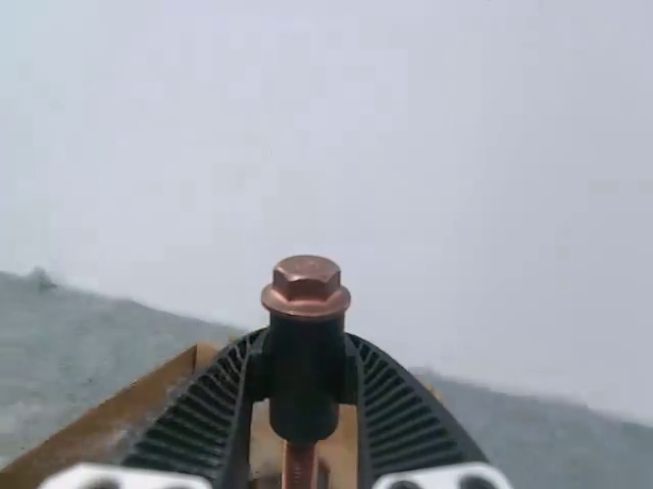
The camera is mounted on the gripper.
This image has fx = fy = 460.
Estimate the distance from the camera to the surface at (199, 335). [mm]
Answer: 428 mm
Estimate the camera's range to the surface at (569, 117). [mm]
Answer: 374 mm
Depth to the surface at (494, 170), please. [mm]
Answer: 393 mm
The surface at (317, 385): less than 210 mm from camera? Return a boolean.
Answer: True
